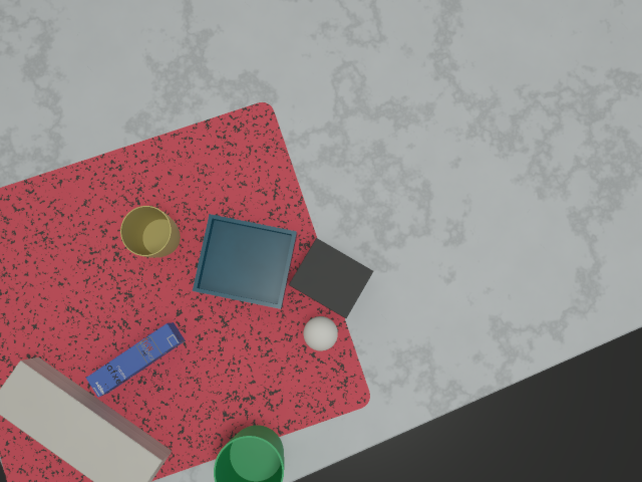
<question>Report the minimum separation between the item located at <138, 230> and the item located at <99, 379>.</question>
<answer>7.6cm</answer>
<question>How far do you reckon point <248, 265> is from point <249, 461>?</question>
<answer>22.7cm</answer>
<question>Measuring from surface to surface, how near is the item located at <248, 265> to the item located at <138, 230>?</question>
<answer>2.8cm</answer>
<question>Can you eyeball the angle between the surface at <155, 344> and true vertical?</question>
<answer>90°</answer>
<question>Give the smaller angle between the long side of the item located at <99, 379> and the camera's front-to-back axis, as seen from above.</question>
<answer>54°</answer>
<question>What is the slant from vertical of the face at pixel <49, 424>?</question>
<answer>90°</answer>
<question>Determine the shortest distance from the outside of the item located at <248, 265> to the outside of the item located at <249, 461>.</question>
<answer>13.6cm</answer>
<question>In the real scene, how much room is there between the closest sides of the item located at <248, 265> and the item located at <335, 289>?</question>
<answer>0.4cm</answer>
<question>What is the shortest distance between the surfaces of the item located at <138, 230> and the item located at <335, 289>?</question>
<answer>13.8cm</answer>
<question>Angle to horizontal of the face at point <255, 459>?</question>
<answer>0°</answer>
